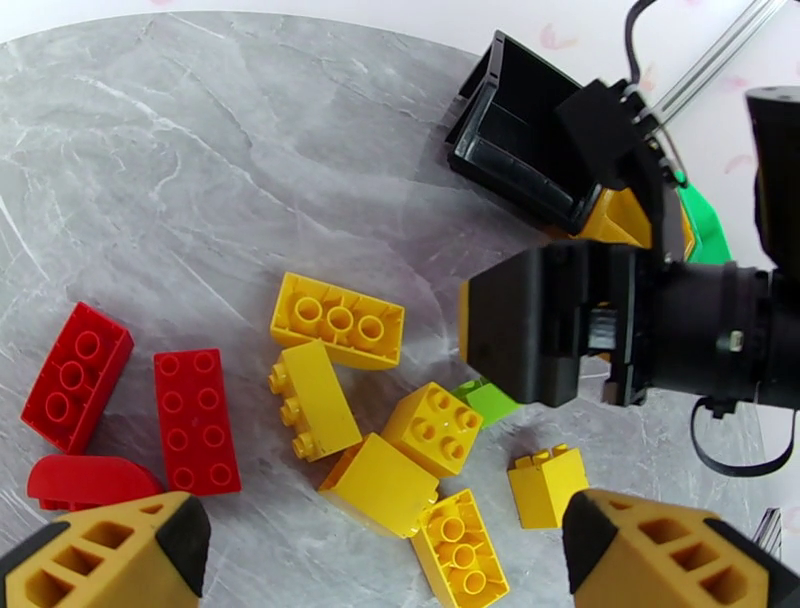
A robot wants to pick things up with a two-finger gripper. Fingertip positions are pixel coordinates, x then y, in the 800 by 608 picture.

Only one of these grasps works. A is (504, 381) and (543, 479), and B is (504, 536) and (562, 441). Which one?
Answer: B

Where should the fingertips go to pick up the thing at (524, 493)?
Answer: [[506, 555], [559, 427]]

